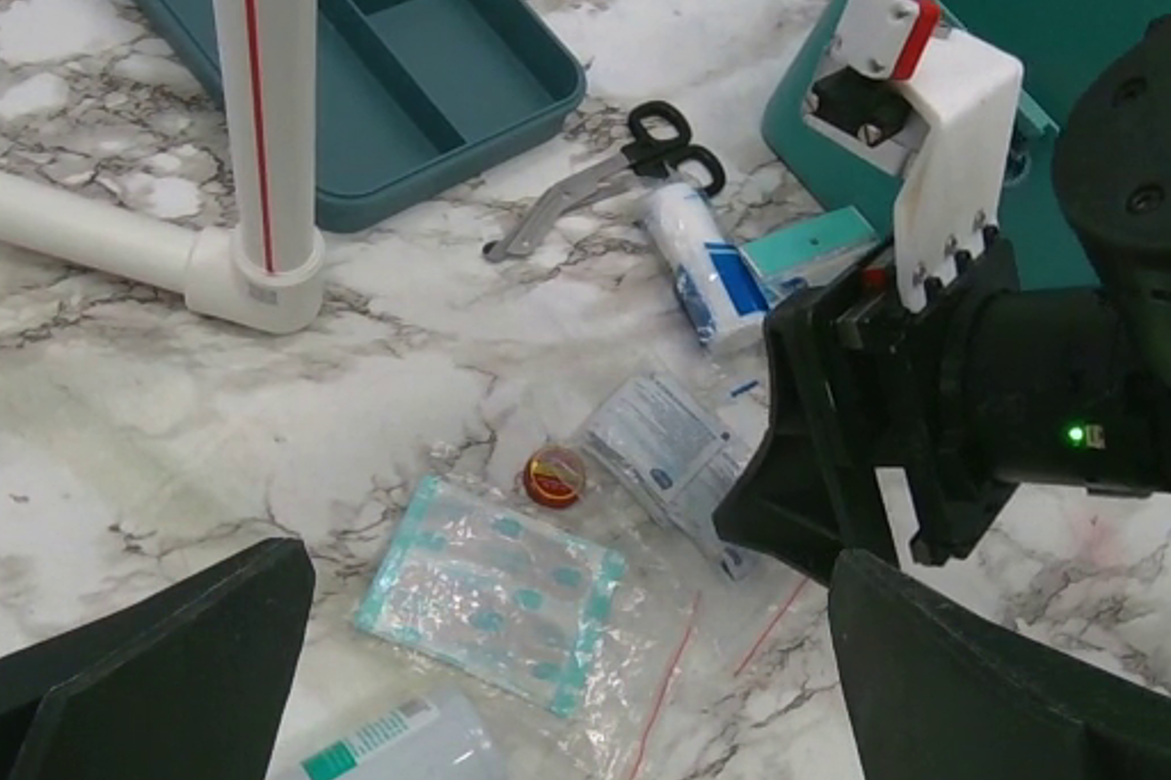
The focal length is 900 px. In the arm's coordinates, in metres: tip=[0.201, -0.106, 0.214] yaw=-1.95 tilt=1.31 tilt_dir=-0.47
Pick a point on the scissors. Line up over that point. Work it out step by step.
Scissors: at (662, 152)
Going straight down, the gripper lands at: (428, 714)
Gap right in the image ≈ 0.102 m
Gap up in the image ≈ 0.290 m
Image right, in the arm's axes = (cos(yaw), sin(yaw)) = (cos(-1.95), sin(-1.95)) = (-0.370, -0.929)
Image up, in the arm's axes = (-sin(yaw), cos(yaw)) = (0.929, -0.370)
Move = gap right × image right + gap up × image up = 0.102 × (-0.370, -0.929) + 0.290 × (0.929, -0.370) = (0.232, -0.202) m
Target = tip + move = (0.201, -0.106) + (0.232, -0.202) = (0.433, -0.308) m
Distance to move = √(0.232² + (-0.202)²) = 0.308 m
Lined up to begin with (within 0.02 m)? 0.308 ≥ 0.02, so no
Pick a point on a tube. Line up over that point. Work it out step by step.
Tube: at (1, 207)
Going straight down, the gripper lands at: (428, 714)
Gap right in the image ≈ -0.167 m
Gap up in the image ≈ 0.174 m
Image right, in the arm's axes = (cos(yaw), sin(yaw)) = (cos(-1.95), sin(-1.95)) = (-0.370, -0.929)
Image up, in the arm's axes = (-sin(yaw), cos(yaw)) = (0.929, -0.370)
Move = gap right × image right + gap up × image up = -0.167 × (-0.370, -0.929) + 0.174 × (0.929, -0.370) = (0.223, 0.091) m
Target = tip + move = (0.201, -0.106) + (0.223, 0.091) = (0.424, -0.015) m
Distance to move = √(0.223² + 0.091²) = 0.241 m
Lined up to begin with (within 0.02 m)? 0.241 ≥ 0.02, so no
